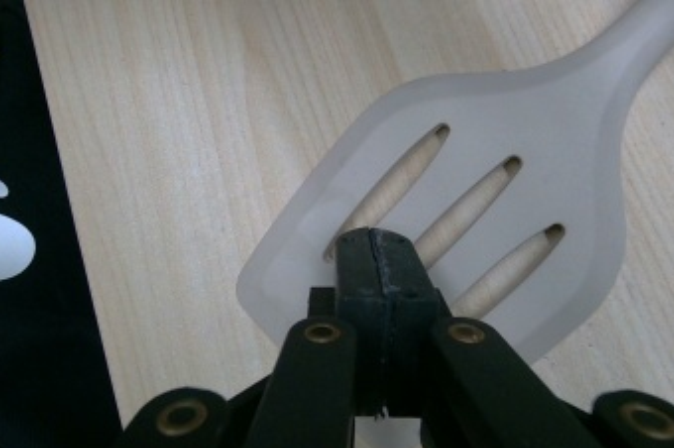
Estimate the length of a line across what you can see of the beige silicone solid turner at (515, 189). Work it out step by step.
True size: about 7.4 cm
Edges: (397, 89), (615, 273)
Size in pixels = sqrt((615 - 397)^2 + (273 - 89)^2) = 285 px
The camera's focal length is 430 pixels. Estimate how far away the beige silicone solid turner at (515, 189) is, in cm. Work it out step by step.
Distance from the camera = focal length * true size / size in pixels = 430 * 7.4 / 285 = 11.2 cm
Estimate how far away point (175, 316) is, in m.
0.120
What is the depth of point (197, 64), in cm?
13.1
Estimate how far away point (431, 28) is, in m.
0.123
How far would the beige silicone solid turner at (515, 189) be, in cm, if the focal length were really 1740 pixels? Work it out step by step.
Distance from the camera = focal length * true size / size in pixels = 1740 * 7.4 / 285 = 45.2 cm
